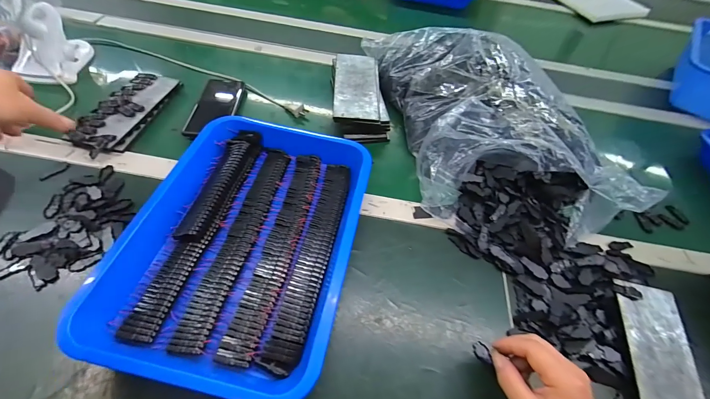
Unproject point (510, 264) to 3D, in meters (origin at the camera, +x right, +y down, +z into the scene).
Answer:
(0.213, 0.089, 0.420)

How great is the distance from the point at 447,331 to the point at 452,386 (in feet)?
0.189

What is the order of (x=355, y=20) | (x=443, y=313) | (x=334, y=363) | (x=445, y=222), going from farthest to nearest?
1. (x=355, y=20)
2. (x=445, y=222)
3. (x=443, y=313)
4. (x=334, y=363)

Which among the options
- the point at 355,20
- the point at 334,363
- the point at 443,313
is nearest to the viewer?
the point at 334,363

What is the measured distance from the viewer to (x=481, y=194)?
47.9 cm

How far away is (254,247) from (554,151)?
441 millimetres

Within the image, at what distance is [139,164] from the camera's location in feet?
1.585

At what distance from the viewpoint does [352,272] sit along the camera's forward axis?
405 mm

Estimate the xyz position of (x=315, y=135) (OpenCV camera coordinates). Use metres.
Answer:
(-0.065, -0.105, 0.501)

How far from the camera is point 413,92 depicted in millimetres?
587

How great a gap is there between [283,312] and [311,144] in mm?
270

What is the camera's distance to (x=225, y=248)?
0.392m

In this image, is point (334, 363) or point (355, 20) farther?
point (355, 20)

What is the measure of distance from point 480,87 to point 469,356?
43.5cm

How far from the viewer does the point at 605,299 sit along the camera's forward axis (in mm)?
392

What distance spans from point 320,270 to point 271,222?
9.7cm

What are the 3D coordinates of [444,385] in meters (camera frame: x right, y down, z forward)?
(0.100, 0.208, 0.343)

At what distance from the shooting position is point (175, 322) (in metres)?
0.342

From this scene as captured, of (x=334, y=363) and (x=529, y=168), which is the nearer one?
(x=334, y=363)

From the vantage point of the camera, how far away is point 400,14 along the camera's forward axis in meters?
1.346

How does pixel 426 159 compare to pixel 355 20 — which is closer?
pixel 426 159

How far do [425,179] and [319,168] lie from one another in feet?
0.563

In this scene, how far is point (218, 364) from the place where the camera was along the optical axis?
0.319m
